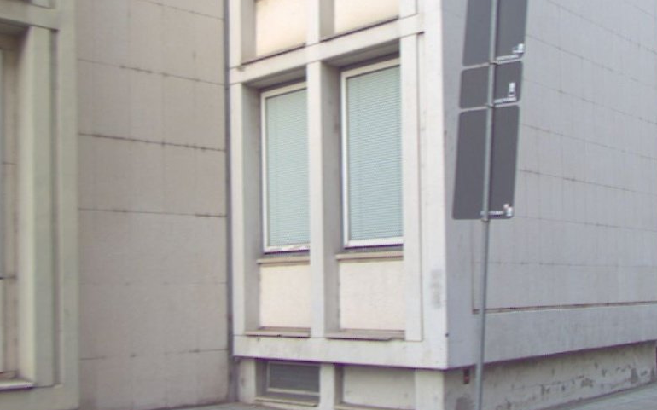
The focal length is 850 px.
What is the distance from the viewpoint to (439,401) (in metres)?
8.52

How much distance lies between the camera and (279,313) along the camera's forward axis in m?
10.2

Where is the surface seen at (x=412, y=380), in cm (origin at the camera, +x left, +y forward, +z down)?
(-87, 893, 179)

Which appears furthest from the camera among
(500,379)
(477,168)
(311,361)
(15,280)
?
(311,361)

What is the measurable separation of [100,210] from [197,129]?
1.66 metres

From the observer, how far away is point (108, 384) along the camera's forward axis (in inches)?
361

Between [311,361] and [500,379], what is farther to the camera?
[311,361]

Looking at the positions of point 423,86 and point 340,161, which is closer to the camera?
point 423,86

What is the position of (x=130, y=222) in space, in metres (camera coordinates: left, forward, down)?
(2.28, 9.53, 0.19)

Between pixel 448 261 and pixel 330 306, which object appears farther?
pixel 330 306

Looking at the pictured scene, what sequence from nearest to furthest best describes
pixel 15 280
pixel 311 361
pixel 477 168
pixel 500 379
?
pixel 477 168
pixel 15 280
pixel 500 379
pixel 311 361

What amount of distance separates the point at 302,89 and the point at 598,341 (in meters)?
4.76

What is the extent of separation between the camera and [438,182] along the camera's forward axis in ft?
27.9

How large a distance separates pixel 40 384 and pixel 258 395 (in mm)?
2926

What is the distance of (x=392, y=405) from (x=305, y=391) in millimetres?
1333

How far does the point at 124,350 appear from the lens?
932 cm

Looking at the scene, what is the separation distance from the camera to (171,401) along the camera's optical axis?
969 centimetres

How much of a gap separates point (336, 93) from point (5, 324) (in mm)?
4338

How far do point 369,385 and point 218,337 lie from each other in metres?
2.08

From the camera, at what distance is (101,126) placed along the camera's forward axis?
370 inches

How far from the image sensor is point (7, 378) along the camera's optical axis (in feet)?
26.2

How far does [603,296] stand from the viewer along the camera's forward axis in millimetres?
11025

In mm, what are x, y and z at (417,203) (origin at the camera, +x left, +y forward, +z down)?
(-880, 8665, -10)
